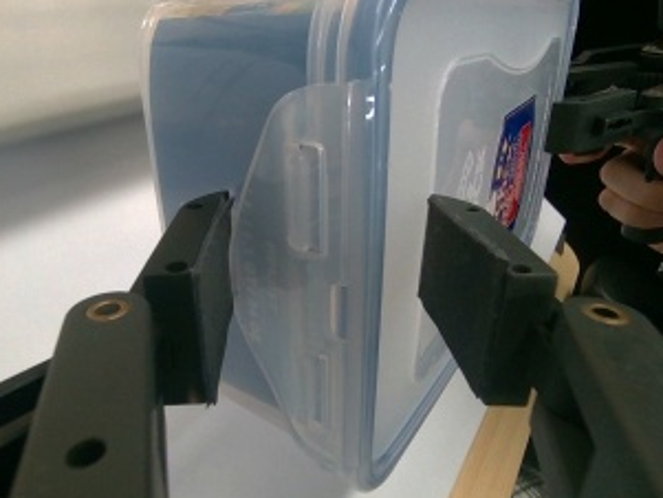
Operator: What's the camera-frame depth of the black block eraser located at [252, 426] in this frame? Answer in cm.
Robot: Not visible
